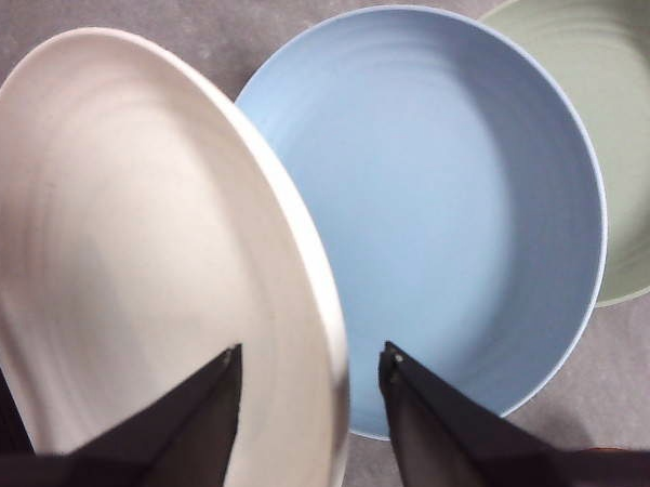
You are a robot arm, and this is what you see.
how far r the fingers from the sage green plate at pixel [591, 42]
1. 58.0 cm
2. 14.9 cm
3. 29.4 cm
3
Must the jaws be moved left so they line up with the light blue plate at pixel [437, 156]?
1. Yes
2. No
2
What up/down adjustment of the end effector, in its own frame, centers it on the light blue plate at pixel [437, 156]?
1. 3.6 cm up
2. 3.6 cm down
1
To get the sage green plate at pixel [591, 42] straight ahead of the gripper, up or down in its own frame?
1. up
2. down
1
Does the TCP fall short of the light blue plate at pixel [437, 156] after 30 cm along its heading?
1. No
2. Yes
1
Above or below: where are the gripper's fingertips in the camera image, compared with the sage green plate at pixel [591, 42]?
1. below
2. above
1
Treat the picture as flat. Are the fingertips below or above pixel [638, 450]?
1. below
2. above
2
